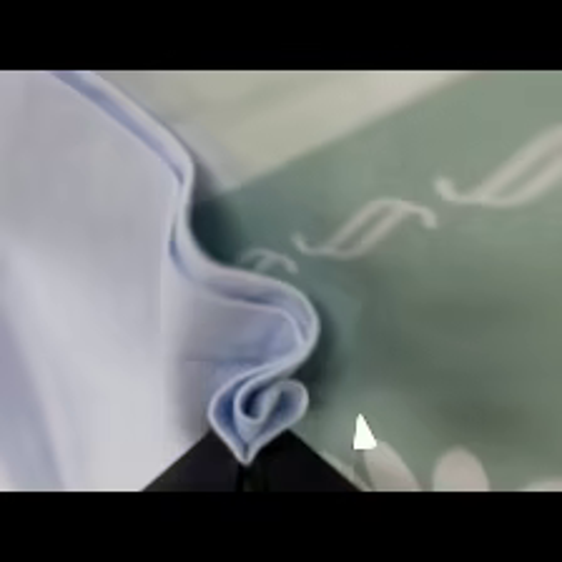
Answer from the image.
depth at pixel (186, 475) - 0.14 meters
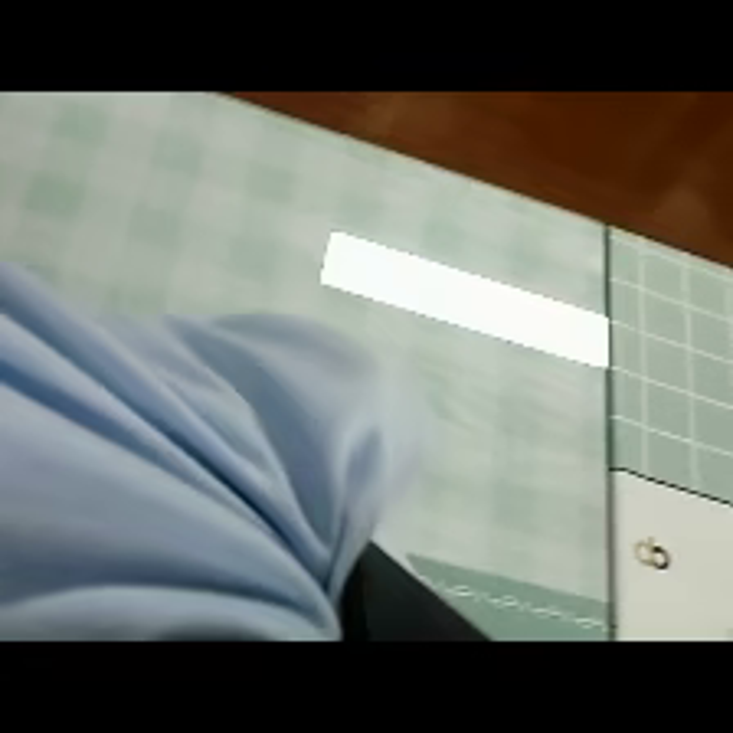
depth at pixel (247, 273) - 0.59 meters
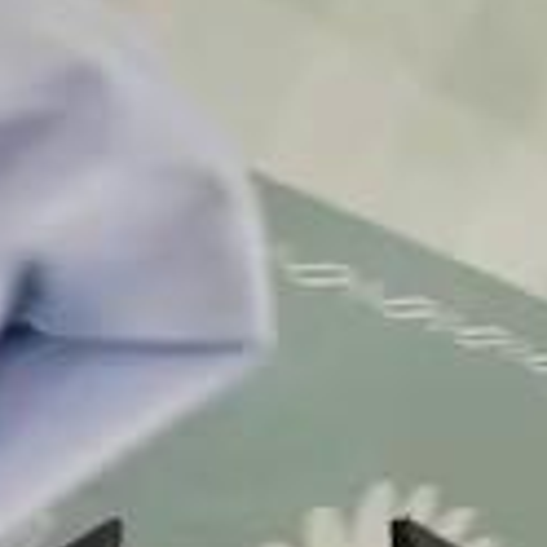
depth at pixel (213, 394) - 0.29 meters
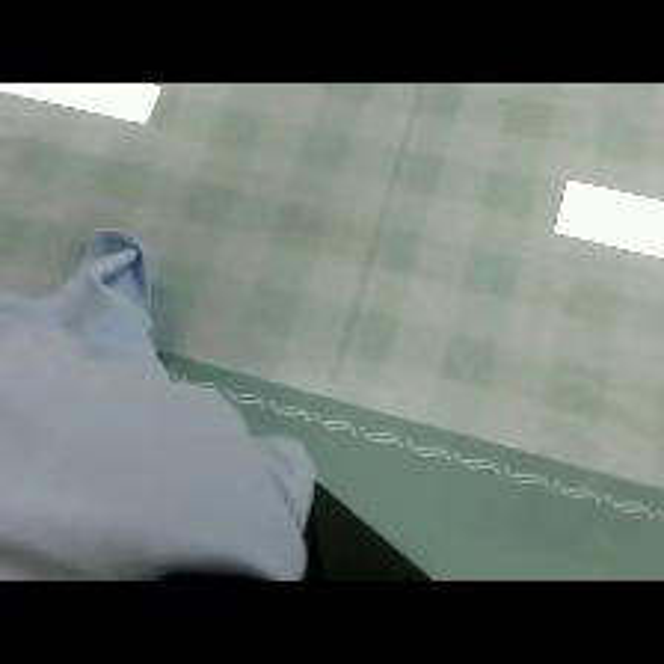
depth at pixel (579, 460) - 0.47 meters
